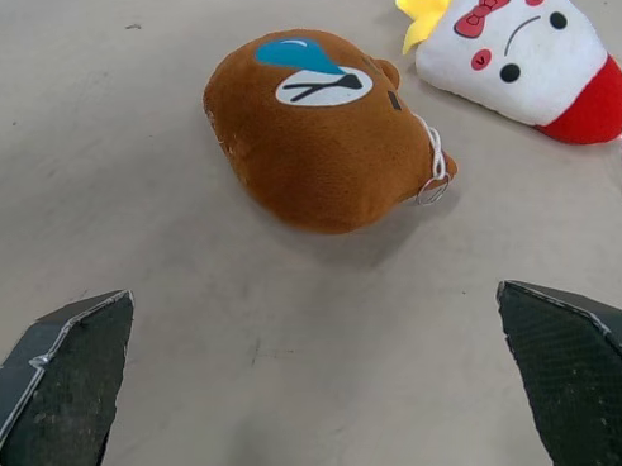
- Identify the one closer to the camera: the surface at <61, 256> or the surface at <555, 462>.
- the surface at <555, 462>
- I'd like to know the distance between the surface at <172, 165> and the surface at <404, 407>.
- about 13.3 centimeters
- Can you measure the surface at <253, 153> to the surface at <555, 462>?
- about 13.2 centimeters
- please estimate depth for the surface at <349, 334>
- about 17.6 centimeters
